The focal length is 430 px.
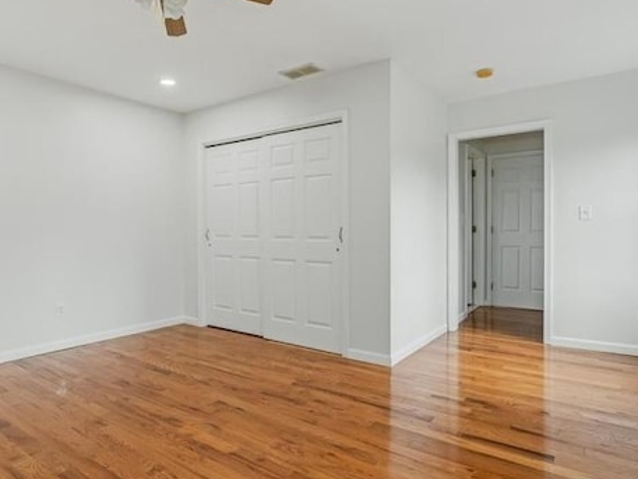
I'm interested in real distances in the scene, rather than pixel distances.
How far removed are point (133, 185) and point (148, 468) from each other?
11.0 feet

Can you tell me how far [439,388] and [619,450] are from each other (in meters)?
1.06

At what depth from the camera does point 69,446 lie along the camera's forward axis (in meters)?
2.18

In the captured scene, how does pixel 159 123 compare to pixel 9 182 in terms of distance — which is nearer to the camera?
pixel 9 182

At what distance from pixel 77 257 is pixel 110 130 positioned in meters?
1.37

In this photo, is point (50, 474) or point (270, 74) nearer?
point (50, 474)

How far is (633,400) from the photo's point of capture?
297 cm

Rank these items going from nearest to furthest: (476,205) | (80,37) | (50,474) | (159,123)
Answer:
1. (50,474)
2. (80,37)
3. (159,123)
4. (476,205)

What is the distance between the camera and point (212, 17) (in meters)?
2.83

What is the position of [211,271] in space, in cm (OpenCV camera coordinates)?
(-129, 38, 499)

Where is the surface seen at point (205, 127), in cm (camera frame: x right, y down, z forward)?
(-133, -130, 491)

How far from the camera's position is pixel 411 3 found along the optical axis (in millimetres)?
2746

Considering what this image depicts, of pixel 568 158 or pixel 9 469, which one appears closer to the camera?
pixel 9 469

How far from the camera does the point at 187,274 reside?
203 inches

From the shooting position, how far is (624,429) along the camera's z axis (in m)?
2.54

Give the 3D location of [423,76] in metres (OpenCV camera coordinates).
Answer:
(0.95, -1.50, 4.02)

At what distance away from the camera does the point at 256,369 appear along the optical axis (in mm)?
3489

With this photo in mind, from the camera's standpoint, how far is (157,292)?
192 inches

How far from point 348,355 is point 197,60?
9.33 feet

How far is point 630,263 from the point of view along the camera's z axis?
158 inches

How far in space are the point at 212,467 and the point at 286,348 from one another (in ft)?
6.97

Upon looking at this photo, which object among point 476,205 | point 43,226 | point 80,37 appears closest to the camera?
point 80,37

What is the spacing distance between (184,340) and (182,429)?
2071mm
